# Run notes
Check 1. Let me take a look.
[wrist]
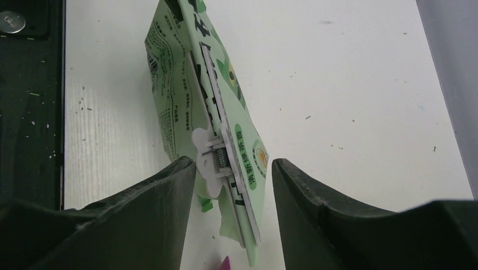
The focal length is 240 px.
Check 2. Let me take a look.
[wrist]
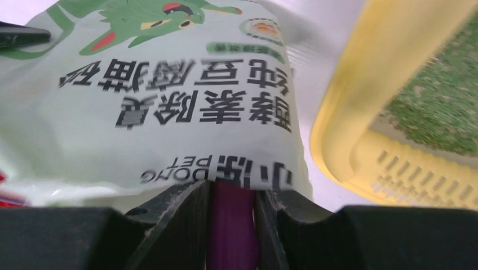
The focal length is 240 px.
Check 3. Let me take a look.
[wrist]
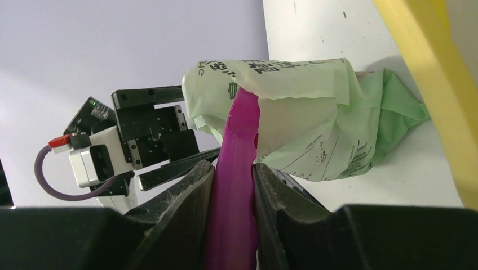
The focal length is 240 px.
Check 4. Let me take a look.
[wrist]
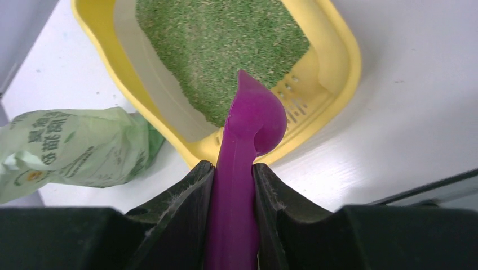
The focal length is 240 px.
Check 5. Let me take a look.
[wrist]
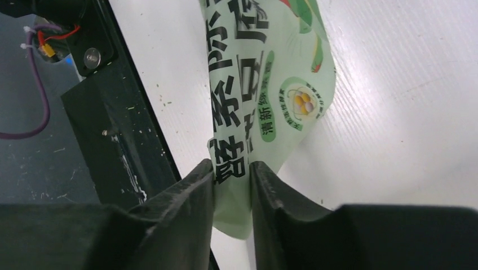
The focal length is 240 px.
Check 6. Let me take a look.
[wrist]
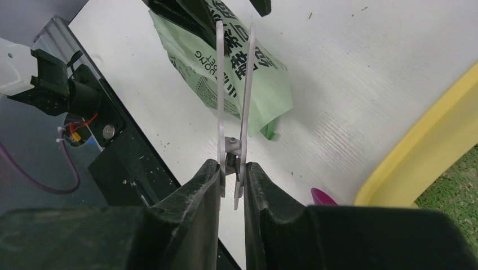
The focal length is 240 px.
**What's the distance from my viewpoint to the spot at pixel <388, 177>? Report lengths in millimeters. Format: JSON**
{"result_mm": 242}

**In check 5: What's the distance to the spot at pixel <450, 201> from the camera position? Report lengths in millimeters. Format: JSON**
{"result_mm": 232}

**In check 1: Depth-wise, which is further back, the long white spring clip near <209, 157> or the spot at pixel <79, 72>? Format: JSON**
{"result": "spot at pixel <79, 72>"}

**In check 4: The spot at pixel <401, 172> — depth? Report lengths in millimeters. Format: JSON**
{"result_mm": 315}

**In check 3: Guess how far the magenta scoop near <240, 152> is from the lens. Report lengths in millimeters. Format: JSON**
{"result_mm": 136}

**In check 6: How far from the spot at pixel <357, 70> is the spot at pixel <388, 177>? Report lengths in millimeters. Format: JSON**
{"result_mm": 173}

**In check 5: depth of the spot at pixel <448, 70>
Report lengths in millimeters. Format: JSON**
{"result_mm": 228}

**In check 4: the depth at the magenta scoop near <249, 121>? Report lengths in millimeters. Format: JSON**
{"result_mm": 171}

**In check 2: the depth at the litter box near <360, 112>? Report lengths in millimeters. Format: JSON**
{"result_mm": 194}

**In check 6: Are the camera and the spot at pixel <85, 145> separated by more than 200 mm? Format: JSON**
{"result": true}

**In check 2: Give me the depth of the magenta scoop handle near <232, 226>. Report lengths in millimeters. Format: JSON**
{"result_mm": 98}

